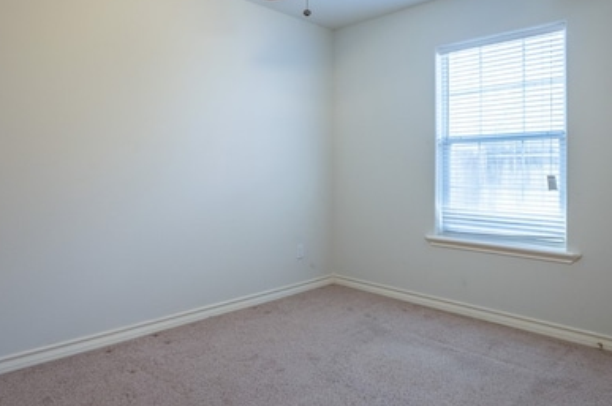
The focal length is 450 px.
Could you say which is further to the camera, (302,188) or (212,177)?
(302,188)

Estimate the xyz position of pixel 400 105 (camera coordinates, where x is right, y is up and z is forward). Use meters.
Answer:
(0.77, 0.82, 3.70)

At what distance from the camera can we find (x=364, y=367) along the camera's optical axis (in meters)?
2.57

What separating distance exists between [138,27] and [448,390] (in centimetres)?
275

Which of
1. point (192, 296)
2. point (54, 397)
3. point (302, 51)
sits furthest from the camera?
point (302, 51)

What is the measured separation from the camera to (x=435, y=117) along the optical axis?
3.51 m

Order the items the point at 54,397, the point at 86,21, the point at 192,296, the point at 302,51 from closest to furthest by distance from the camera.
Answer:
the point at 54,397, the point at 86,21, the point at 192,296, the point at 302,51

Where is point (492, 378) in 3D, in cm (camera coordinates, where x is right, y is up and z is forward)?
(95, -89, 246)

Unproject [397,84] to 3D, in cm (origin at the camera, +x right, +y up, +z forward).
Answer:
(75, 99, 370)

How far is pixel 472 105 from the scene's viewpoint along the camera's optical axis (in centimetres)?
337

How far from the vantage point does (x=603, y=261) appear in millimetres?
2859

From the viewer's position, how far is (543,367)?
260 cm

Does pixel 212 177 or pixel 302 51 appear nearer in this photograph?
pixel 212 177

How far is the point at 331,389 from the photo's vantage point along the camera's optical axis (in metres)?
2.31

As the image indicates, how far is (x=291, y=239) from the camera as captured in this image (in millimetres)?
3916

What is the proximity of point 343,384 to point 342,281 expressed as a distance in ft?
6.26

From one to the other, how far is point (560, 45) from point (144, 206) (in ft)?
9.54

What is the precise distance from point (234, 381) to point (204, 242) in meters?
1.16

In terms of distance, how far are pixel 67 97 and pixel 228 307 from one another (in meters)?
1.86

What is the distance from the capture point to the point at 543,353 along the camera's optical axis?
110 inches

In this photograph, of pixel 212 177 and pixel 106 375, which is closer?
pixel 106 375

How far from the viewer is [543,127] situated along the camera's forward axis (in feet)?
9.98

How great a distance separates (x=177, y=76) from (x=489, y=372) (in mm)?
2600
